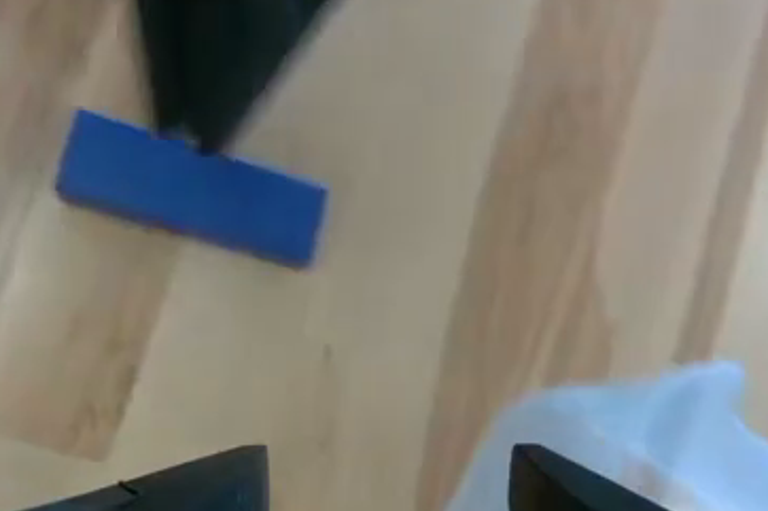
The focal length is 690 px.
What planar nudge makes the fingers point straight at the dark blue block located at (194, 183) (centimetres)? Answer in JSON. Count right and up as positive.
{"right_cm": -4.9, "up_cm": 3.5}
How far ahead of the fingertips is the dark blue block located at (194, 183), measured along the gripper's pointing direction (centimetres)? Answer in JSON.
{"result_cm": 10.8}
